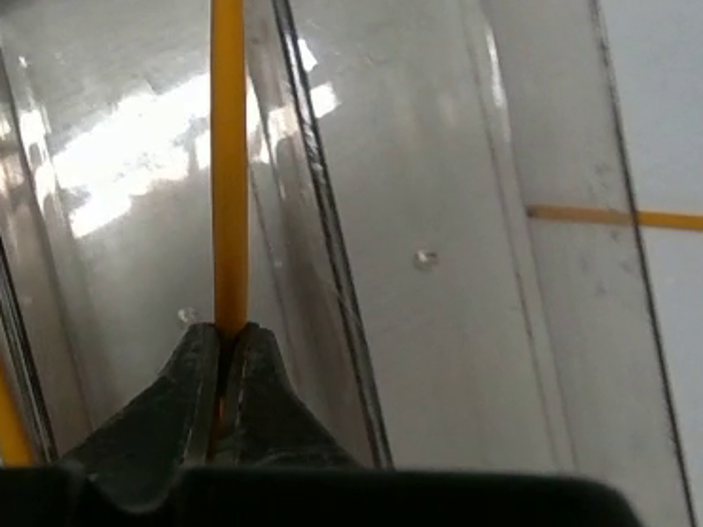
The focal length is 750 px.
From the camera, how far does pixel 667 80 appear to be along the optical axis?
10.38 inches

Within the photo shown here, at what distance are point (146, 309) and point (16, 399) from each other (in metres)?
0.048

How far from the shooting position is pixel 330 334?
238mm

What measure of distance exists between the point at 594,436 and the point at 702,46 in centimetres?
13.6

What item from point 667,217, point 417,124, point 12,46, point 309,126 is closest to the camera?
point 309,126

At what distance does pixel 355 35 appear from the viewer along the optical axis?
0.238m

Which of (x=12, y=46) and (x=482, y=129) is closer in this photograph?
(x=12, y=46)

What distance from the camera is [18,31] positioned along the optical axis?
21.3 cm

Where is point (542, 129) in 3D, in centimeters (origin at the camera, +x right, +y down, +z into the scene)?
(5.8, -4.1, 23.5)

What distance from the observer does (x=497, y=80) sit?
0.820 ft

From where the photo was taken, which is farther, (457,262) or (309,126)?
(457,262)

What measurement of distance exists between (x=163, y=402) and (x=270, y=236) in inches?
5.50

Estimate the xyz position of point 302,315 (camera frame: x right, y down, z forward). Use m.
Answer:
(-0.016, 0.017, 0.239)

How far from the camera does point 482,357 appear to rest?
0.839ft

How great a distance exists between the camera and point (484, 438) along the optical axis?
25.8 centimetres

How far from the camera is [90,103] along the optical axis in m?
0.220

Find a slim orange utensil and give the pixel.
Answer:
(228, 84)

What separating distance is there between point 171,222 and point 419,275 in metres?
0.082
